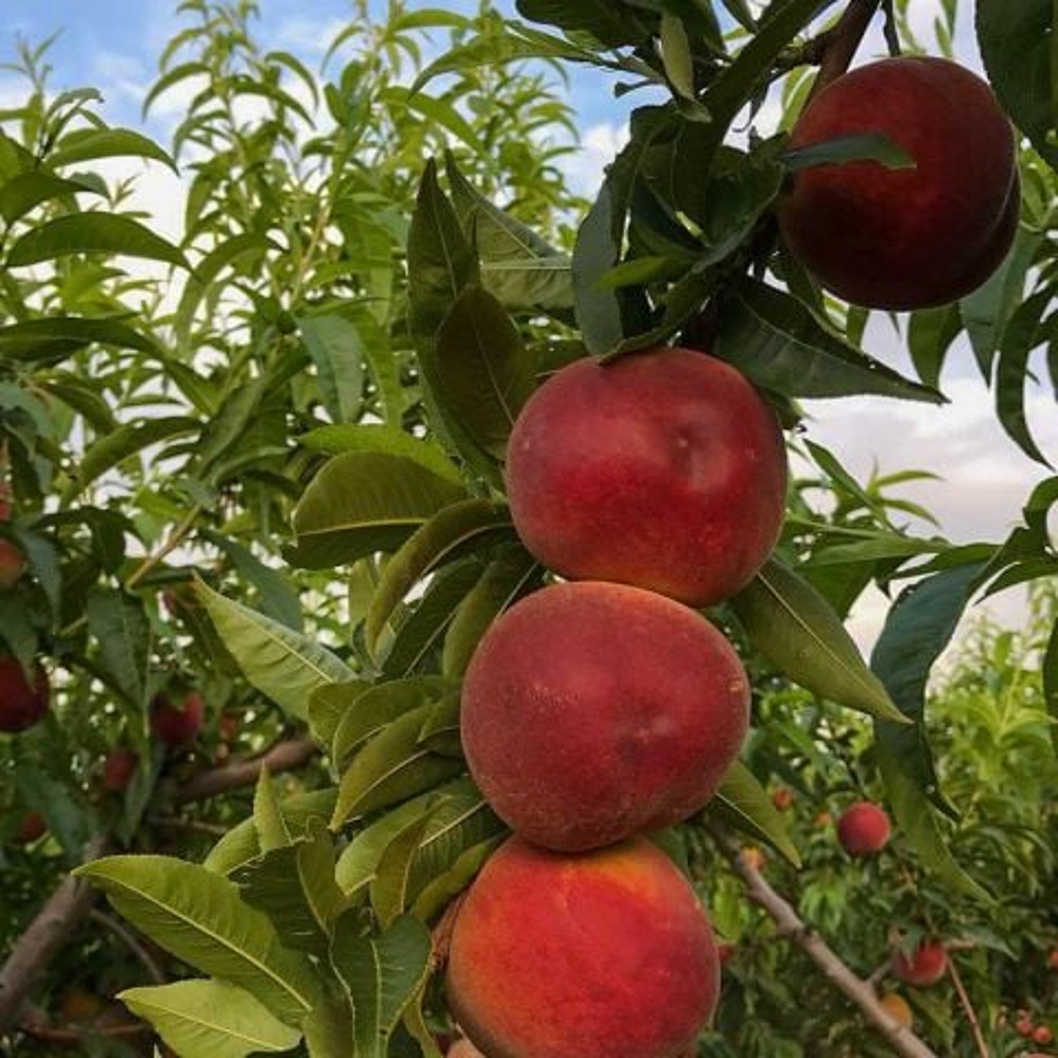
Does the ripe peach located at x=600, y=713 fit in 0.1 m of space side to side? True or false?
True

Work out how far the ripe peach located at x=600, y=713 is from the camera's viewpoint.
56.9 cm

